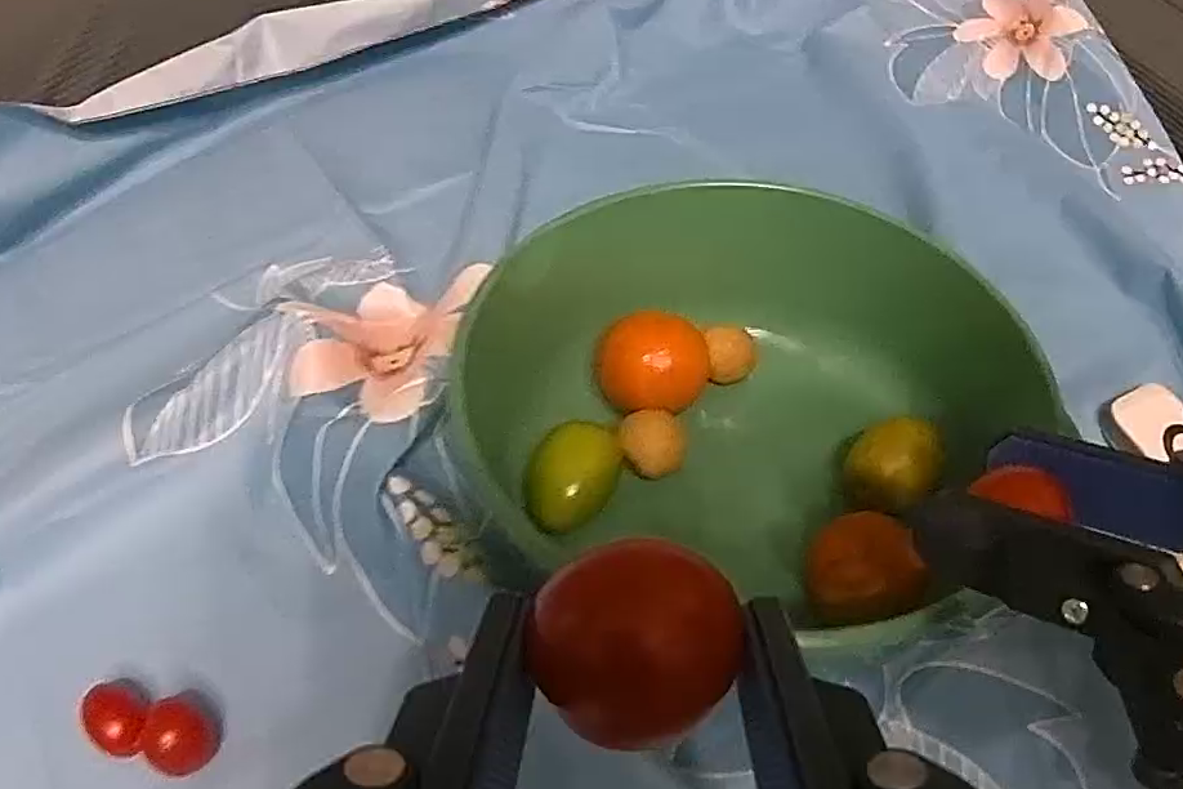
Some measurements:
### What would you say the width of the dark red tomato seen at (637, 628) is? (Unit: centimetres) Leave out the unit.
3.0

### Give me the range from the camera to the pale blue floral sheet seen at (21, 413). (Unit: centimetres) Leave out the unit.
30.8

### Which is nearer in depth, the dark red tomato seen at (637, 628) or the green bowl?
dark red tomato

